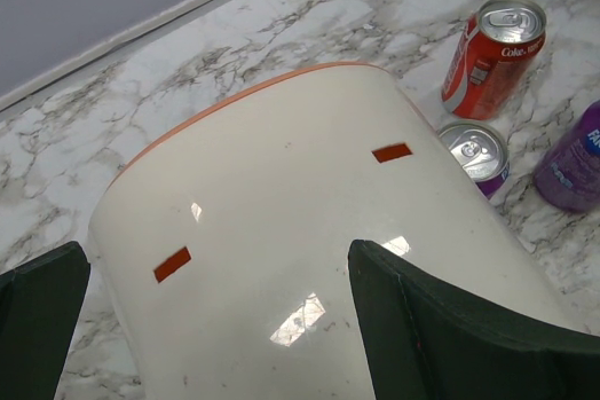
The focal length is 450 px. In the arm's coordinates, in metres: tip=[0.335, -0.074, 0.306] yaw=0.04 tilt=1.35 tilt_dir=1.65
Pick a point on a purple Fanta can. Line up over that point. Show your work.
Purple Fanta can: pixel (567, 177)
Where the gripper would land: (238, 286)
Error right in the image ≈ 0.253 m
Error up in the image ≈ 0.132 m
Image right, in the arm's axes = (cos(yaw), sin(yaw)) = (cos(0.04), sin(0.04)) = (0.999, 0.040)
Image up, in the arm's axes = (-sin(yaw), cos(yaw)) = (-0.040, 0.999)
Move = error right * image right + error up * image up = 0.253 * (0.999, 0.040) + 0.132 * (-0.040, 0.999) = (0.247, 0.142) m
New position = tip + move = (0.335, -0.074) + (0.247, 0.142) = (0.582, 0.068) m
Distance to move = sqrt(0.247^2 + 0.142^2) = 0.285 m
Already lined up (within 0.02 m)? 0.285 >= 0.02, so no
